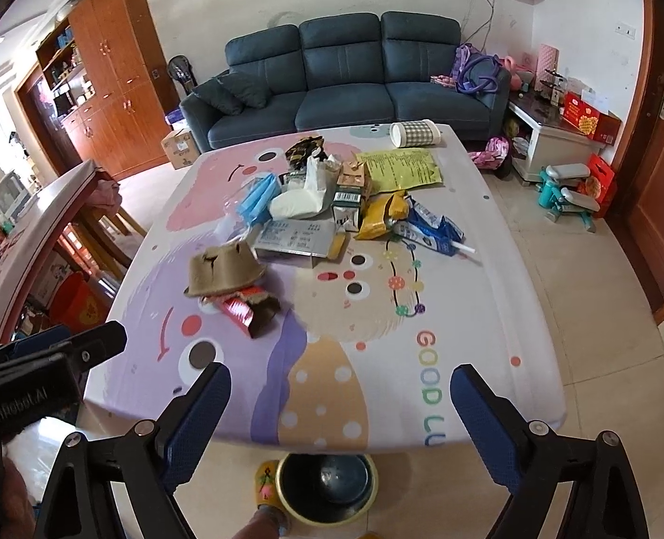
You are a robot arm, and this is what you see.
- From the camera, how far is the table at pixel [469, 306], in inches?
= 13.5
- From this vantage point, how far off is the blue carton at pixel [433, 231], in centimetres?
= 39.6
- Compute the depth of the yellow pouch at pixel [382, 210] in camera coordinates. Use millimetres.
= 409
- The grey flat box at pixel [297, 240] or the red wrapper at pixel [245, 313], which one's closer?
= red wrapper
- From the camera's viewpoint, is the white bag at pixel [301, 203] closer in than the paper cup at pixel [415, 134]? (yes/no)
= yes
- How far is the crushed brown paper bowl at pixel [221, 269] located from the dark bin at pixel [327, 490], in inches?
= 32.3
